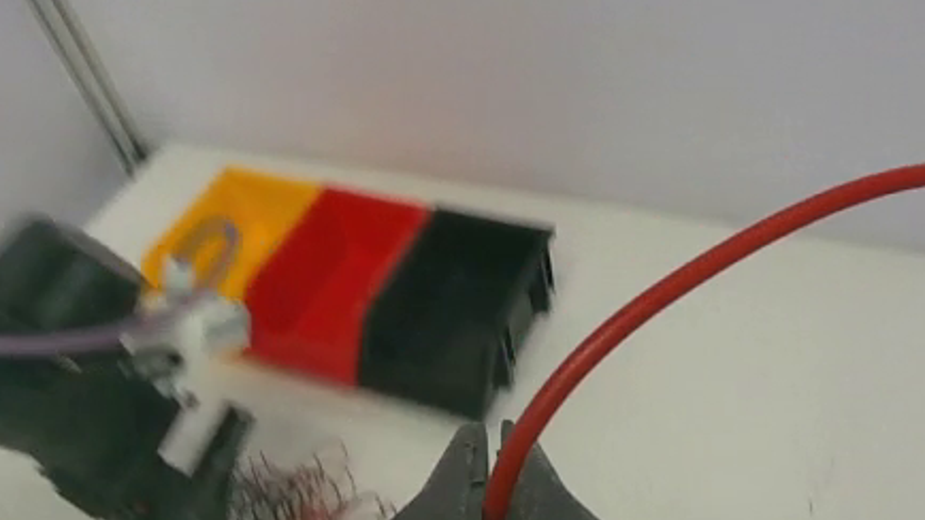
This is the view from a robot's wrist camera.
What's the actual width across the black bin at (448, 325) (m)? 0.130 m
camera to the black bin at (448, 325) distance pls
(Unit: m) 0.793 m
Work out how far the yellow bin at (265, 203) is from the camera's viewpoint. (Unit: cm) 86.4 cm
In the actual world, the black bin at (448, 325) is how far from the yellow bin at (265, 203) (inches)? 9.6 in
